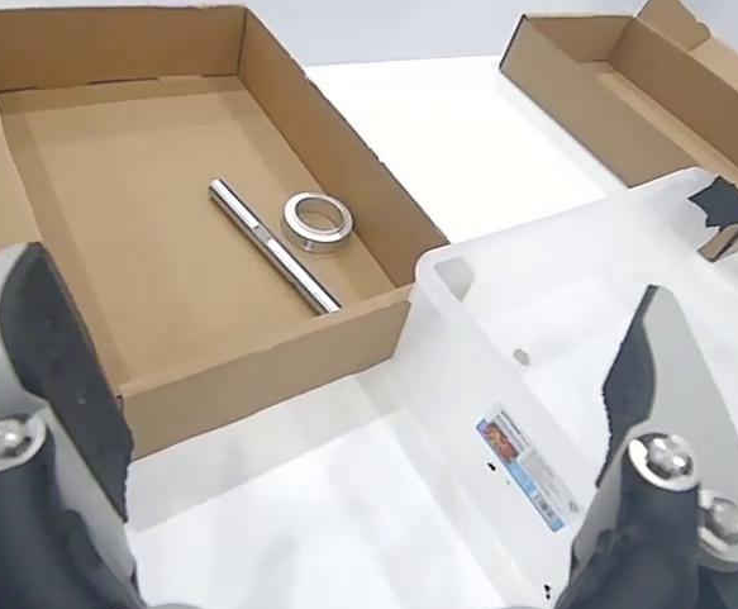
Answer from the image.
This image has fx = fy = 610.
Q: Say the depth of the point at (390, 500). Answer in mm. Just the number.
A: 327
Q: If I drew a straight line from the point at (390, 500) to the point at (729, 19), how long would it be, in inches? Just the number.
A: 153.1
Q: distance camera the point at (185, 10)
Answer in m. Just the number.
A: 0.464
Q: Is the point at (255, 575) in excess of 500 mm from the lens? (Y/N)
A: N
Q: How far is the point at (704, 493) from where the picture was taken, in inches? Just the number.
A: 3.4
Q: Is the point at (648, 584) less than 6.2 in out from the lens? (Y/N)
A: Y
